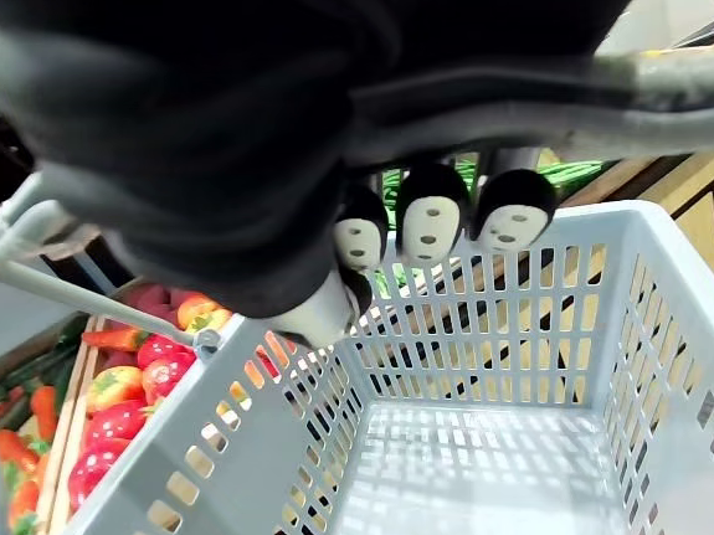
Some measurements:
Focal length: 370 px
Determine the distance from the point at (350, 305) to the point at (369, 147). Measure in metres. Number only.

0.050

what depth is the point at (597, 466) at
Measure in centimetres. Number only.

28.7

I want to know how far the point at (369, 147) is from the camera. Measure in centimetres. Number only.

7.2

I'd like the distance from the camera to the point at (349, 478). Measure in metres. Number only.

0.329

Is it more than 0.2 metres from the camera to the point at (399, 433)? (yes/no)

yes

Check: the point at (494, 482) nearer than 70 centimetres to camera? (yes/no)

yes

